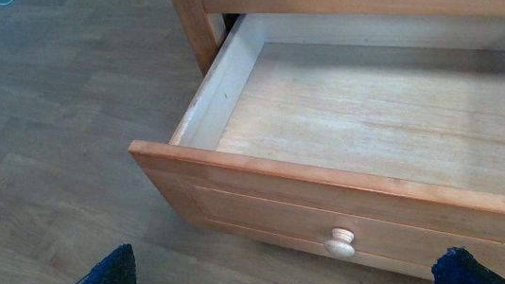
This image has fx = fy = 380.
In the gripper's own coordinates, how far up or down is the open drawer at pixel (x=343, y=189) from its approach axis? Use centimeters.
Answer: down by 7.3
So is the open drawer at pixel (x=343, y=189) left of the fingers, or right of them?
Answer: right
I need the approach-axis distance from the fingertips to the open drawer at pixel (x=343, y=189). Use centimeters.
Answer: 14.8
